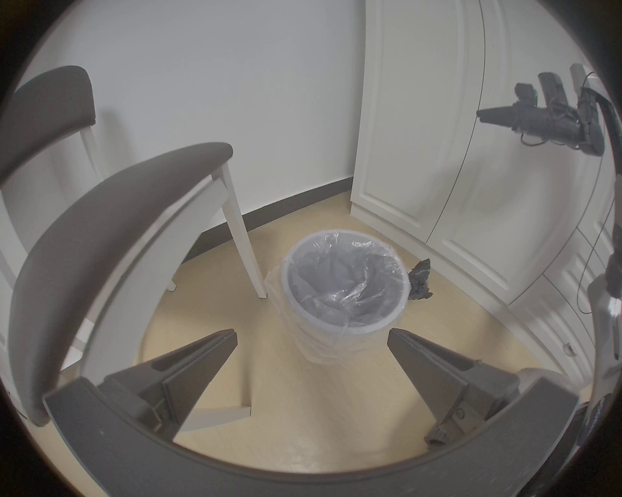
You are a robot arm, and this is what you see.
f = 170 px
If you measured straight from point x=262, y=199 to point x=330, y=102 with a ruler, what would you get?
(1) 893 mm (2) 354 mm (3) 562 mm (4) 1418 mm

(3)

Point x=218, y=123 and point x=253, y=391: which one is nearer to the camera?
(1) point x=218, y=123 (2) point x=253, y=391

(2)

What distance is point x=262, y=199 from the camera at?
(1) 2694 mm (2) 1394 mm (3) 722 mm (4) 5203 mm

(3)

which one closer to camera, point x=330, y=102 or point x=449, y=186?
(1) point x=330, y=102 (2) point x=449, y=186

(2)

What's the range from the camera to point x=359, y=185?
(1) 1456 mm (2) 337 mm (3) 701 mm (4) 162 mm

(3)

